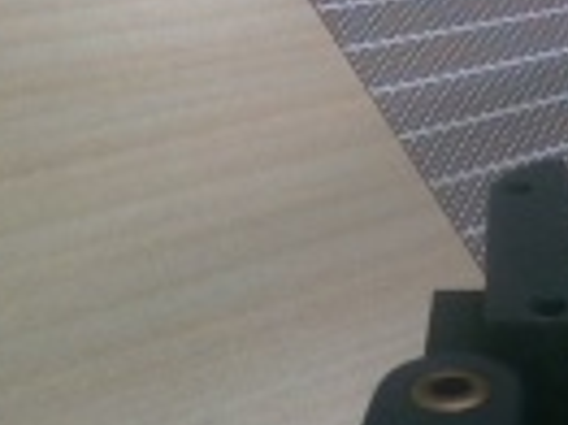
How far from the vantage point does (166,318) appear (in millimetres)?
165

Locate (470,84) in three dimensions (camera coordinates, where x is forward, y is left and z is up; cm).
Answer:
(20.7, -4.2, 2.9)

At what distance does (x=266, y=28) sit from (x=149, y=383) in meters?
0.084

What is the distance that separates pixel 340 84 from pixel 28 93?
59mm

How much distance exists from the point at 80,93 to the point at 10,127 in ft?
0.047

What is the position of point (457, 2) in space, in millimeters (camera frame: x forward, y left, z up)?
(223, -42, 51)

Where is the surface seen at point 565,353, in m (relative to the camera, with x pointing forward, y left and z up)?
(0.076, -0.023, -0.012)

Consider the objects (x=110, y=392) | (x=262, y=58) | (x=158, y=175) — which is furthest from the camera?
(x=262, y=58)

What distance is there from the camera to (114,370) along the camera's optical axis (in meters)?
0.158

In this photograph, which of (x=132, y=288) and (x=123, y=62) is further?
(x=123, y=62)

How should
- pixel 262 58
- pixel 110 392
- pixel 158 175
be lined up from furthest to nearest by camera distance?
pixel 262 58 > pixel 158 175 > pixel 110 392

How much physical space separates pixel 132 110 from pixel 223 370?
0.056m

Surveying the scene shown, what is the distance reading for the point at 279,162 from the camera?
0.187 metres

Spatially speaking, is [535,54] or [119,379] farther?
[535,54]

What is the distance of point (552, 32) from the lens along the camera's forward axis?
22.3 cm

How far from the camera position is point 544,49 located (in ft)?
0.717

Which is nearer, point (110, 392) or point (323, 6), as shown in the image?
point (110, 392)

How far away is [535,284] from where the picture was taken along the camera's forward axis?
8.2 centimetres

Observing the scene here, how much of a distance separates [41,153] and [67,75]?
0.019m

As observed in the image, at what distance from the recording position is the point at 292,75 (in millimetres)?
200

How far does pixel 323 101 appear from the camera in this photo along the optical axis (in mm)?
197

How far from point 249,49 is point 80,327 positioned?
0.071 m

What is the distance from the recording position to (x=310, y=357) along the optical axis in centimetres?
16.4
